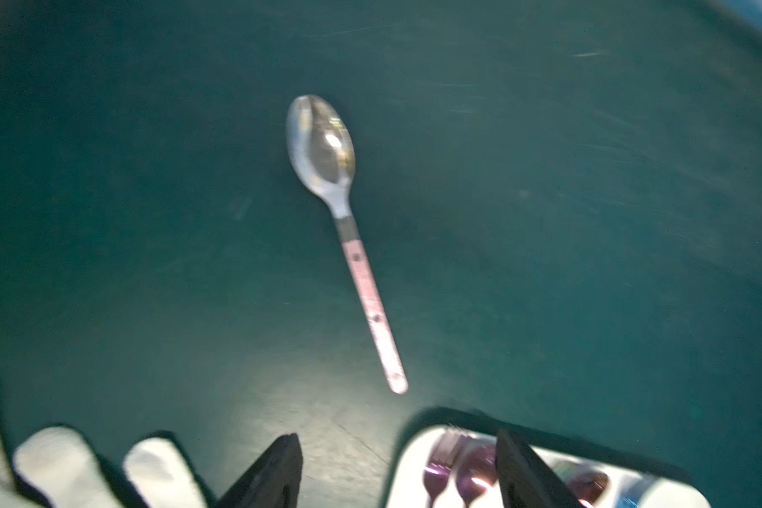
What move in the plane normal to the approach direction makes the tool tip face the fork head-on?
4.2 cm to the right and 13.2 cm down.
What is the two-direction offset between the gripper axis and the spoon at (476, 477)?
6.1 cm to the right and 14.8 cm down.
I need the approach-axis distance from the fingertips to the spoon at (476, 477).
6.8 cm.
